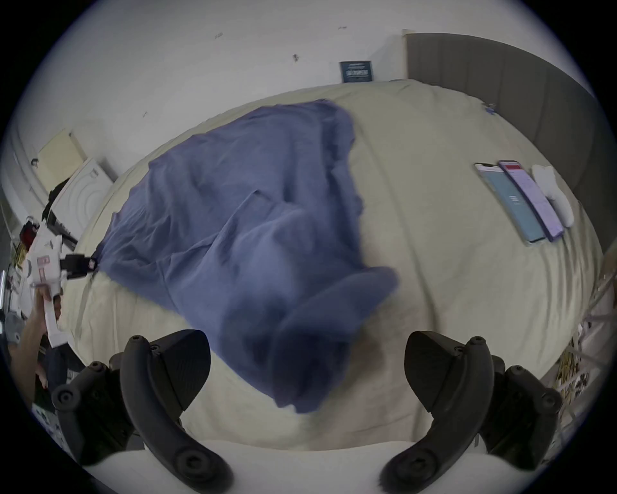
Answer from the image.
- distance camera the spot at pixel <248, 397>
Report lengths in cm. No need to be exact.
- Approx. 10 cm.
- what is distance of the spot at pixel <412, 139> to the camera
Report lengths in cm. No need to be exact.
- Approx. 23 cm.
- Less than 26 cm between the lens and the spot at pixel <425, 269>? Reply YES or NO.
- YES.
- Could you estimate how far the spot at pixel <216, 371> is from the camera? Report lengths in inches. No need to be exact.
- Approx. 5 in.
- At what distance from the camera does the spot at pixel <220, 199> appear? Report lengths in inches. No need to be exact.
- Approx. 9 in.
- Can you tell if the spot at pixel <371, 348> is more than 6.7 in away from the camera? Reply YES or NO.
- NO.
